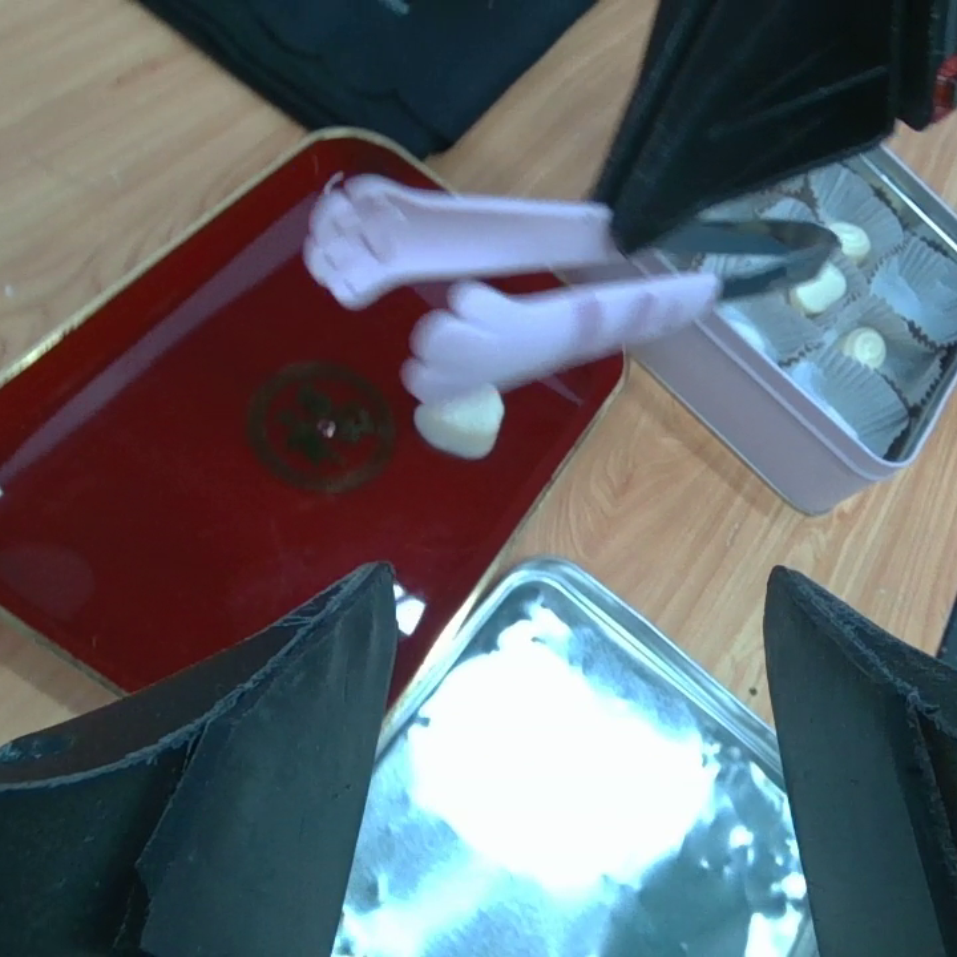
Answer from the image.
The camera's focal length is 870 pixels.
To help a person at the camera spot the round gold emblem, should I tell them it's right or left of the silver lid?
left
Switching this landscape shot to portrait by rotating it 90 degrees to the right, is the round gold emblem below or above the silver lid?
above
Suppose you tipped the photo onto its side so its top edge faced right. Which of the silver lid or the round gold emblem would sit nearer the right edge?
the round gold emblem
